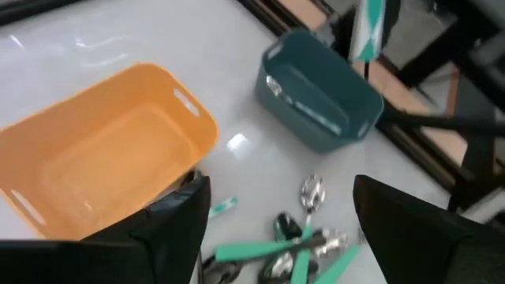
Input: Is the orange bin at (95, 154) farther left than the robot hand? Write 1 for yes and 0 for no.
Output: 1
Input: From the camera's view, is the teal handle at (334, 272) to the right of my hand? Write 1 for yes and 0 for no.
Output: 1
Input: is the teal handle at (334, 272) down or up from the orange bin at (95, 154) in the frame
Output: Down.
